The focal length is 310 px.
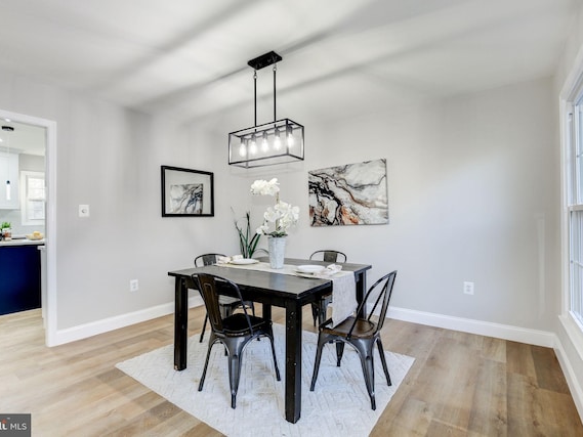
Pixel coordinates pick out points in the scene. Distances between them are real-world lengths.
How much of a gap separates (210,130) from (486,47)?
317cm

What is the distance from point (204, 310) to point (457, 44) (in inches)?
141

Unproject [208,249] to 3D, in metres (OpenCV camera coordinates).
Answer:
(-1.12, 0.42, 4.23)

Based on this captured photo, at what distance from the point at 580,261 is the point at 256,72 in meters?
2.69

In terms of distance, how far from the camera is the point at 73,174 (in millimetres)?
2968

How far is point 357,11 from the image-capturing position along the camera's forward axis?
71.7 inches

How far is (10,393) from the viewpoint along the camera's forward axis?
203cm

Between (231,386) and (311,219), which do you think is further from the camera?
(311,219)

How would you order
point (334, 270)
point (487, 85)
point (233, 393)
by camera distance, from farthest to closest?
point (487, 85)
point (334, 270)
point (233, 393)

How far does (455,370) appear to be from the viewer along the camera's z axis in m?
2.31

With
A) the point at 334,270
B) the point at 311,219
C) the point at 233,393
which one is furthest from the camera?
the point at 311,219

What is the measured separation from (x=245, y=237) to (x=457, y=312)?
9.39 ft

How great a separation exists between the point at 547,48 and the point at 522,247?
1.58 m

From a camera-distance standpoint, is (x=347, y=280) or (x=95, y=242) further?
(x=95, y=242)

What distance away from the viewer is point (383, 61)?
2.42 metres

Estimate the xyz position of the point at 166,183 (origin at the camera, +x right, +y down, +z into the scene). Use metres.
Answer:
(-1.50, -0.42, 3.74)

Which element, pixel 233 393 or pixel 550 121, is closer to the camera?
pixel 233 393

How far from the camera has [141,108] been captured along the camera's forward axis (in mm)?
3421

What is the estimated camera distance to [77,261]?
118 inches

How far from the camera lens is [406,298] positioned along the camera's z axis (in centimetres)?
343

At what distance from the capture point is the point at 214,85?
9.26ft

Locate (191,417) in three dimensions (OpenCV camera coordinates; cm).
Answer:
(-57, 113, 178)

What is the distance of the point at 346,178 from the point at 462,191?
123 cm
